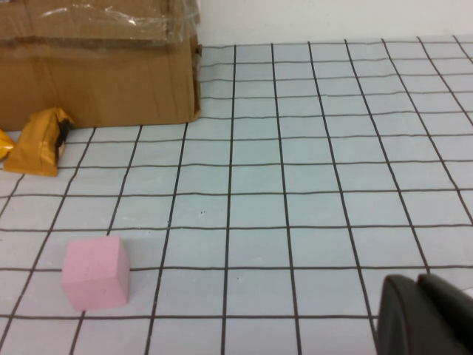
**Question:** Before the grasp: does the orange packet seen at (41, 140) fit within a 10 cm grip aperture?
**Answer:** yes

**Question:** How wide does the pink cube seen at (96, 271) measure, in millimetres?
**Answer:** around 52 mm

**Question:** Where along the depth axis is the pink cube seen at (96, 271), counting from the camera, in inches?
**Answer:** around 12.3 in

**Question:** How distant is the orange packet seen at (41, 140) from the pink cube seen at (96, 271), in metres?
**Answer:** around 0.169 m

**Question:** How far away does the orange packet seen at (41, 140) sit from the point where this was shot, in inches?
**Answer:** around 16.4 in

